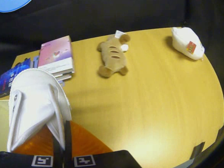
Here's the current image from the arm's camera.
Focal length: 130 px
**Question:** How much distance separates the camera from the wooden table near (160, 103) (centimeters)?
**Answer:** 42.4 cm

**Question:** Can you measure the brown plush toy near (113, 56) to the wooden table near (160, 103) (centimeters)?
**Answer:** 26.8 cm

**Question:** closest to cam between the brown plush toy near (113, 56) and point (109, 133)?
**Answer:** point (109, 133)

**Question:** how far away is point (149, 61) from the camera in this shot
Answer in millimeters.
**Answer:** 531 mm

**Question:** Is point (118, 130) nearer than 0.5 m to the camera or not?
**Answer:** yes

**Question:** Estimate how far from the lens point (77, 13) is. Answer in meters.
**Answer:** 0.543 m

